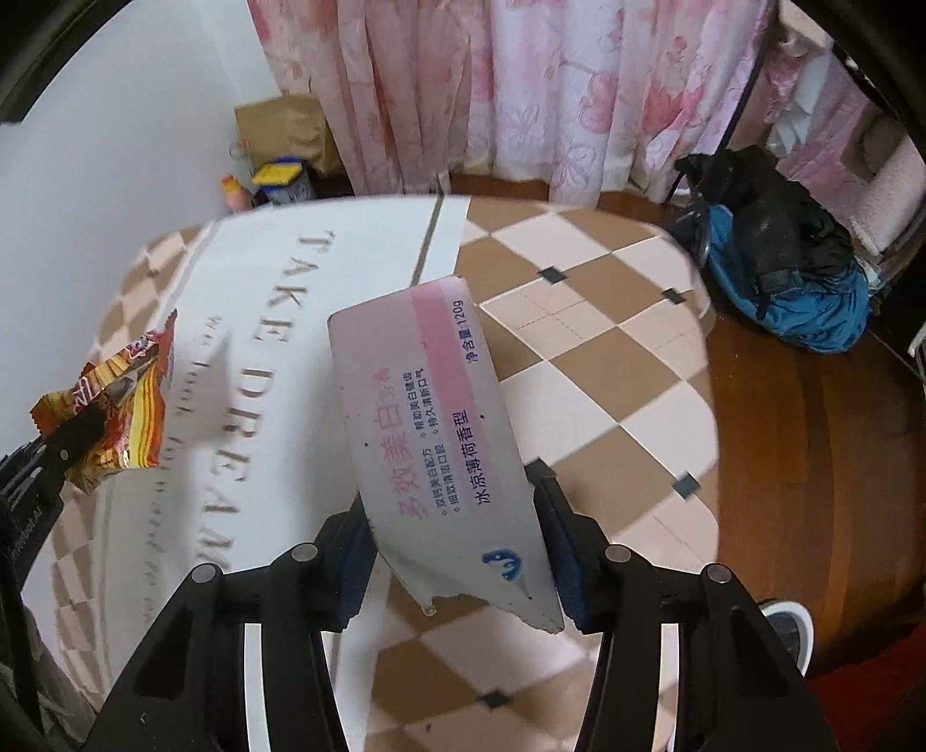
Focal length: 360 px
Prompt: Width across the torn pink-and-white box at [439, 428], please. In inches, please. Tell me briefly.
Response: 1.9 inches, roughly.

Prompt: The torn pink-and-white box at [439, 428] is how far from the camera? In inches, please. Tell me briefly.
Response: 3.9 inches from the camera.

